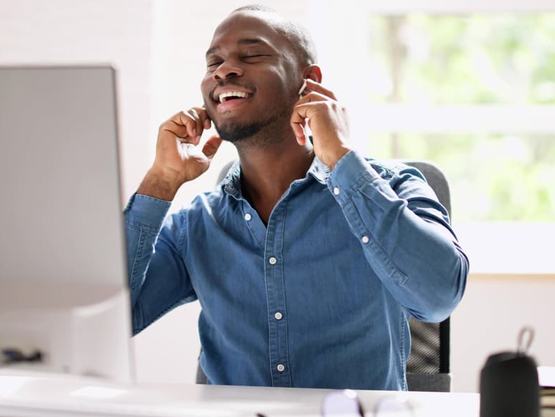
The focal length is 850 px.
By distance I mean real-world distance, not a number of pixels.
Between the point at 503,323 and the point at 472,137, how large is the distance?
0.65 meters

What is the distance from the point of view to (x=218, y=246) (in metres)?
1.64

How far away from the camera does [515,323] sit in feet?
8.37

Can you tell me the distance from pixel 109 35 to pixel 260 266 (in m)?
1.30

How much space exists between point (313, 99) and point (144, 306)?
510 mm

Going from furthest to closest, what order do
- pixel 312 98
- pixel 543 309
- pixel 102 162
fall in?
pixel 543 309 > pixel 312 98 > pixel 102 162

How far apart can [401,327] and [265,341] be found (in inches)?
10.2

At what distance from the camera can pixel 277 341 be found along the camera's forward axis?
5.05 feet

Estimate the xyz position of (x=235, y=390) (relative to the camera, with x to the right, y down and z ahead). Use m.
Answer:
(-0.07, 0.29, 1.36)

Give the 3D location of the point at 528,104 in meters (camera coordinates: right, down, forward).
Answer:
(0.84, -0.35, 2.83)

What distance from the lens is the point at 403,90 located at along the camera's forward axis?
288 cm

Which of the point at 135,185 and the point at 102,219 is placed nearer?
the point at 102,219

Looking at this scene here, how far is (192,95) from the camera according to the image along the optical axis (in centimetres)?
261

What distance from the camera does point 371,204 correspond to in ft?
4.58

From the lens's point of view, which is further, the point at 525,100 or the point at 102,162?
the point at 525,100

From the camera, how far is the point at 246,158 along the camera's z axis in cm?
170

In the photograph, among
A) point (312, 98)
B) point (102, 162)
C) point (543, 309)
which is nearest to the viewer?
point (102, 162)

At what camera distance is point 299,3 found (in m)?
2.52

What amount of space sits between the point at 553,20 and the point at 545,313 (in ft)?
3.23

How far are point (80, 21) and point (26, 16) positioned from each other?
0.59 ft

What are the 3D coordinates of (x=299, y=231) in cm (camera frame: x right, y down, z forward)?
(4, 4, 158)

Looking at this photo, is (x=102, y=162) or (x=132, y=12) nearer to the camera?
(x=102, y=162)

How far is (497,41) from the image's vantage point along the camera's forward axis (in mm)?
2824
